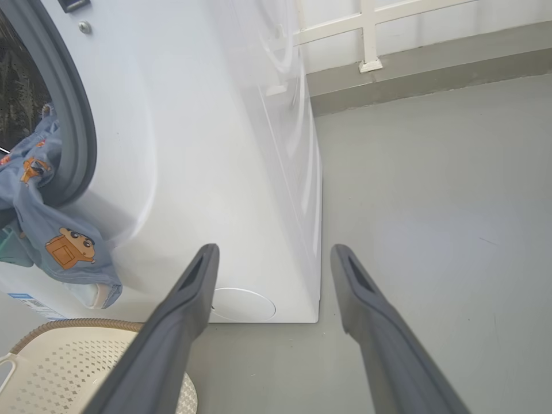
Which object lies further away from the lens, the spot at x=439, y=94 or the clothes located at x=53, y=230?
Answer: The spot at x=439, y=94 is the farther one.
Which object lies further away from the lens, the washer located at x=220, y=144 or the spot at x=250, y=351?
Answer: The spot at x=250, y=351 is the farther one.
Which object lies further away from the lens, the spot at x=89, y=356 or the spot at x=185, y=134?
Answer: The spot at x=89, y=356 is the farther one.
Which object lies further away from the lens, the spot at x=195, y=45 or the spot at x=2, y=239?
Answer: The spot at x=2, y=239 is the farther one.
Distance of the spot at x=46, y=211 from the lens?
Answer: Depth: 28.2cm.
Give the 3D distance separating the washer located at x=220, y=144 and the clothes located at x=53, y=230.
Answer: approx 22.7cm
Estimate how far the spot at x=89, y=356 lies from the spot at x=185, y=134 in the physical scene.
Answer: 44.6cm
